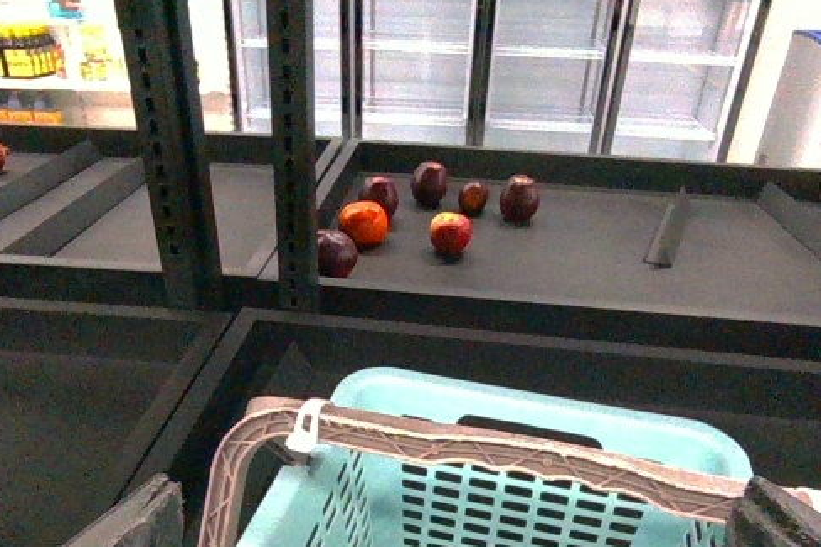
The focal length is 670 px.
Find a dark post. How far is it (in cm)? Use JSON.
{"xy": [300, 278], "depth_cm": 83.2}
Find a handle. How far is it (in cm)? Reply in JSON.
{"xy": [296, 426], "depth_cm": 29.0}
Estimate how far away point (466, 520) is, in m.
0.537
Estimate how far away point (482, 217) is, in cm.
142.5
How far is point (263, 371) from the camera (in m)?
0.819
